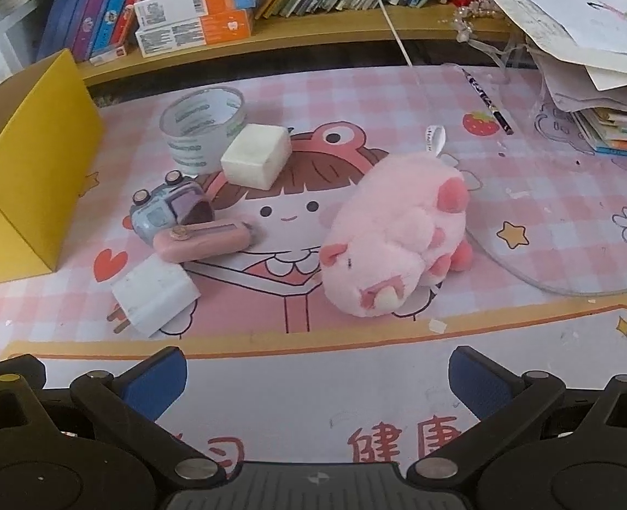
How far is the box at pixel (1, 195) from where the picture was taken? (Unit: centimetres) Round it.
24 cm
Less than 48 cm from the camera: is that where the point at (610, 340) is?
yes
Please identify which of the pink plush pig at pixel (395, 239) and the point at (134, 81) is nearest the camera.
the pink plush pig at pixel (395, 239)
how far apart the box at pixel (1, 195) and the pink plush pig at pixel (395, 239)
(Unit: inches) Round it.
11 in
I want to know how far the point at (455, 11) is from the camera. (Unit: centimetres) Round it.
42 cm
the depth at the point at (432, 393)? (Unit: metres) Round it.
0.22 m
